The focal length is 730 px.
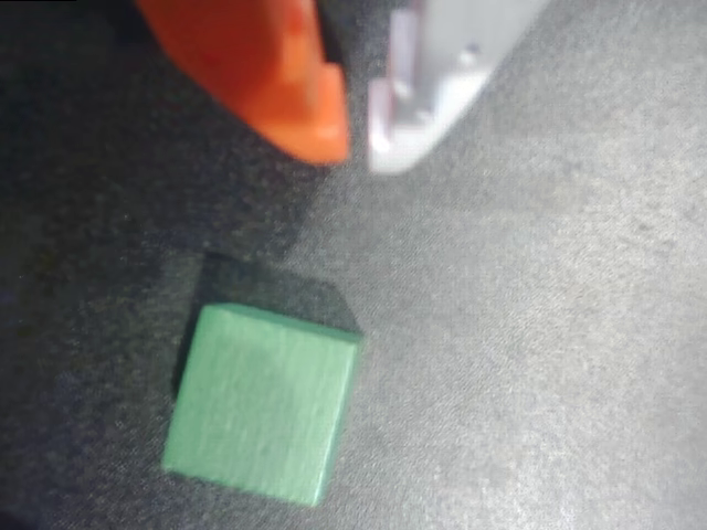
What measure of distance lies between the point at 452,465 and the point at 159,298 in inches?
2.08

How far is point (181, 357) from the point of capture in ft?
0.370

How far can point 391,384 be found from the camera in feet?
0.370

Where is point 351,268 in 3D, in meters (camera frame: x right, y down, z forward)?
(-0.004, 0.001, 0.114)

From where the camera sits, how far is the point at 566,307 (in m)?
0.113

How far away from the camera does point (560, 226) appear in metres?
0.113

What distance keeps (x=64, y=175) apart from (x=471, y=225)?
0.215 feet

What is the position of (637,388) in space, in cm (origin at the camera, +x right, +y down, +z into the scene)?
(4.1, 2.0, 11.2)

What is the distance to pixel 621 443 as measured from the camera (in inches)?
4.39

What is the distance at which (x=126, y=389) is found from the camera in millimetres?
113

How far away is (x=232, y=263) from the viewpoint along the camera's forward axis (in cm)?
11.4

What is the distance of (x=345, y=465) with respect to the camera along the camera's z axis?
113 millimetres

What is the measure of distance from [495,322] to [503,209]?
18mm

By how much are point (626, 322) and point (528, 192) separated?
0.084 ft

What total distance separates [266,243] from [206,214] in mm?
11

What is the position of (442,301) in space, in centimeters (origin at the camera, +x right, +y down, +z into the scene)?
(1.0, 0.6, 11.3)

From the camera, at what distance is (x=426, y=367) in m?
0.113

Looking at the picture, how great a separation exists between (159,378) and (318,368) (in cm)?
2.8
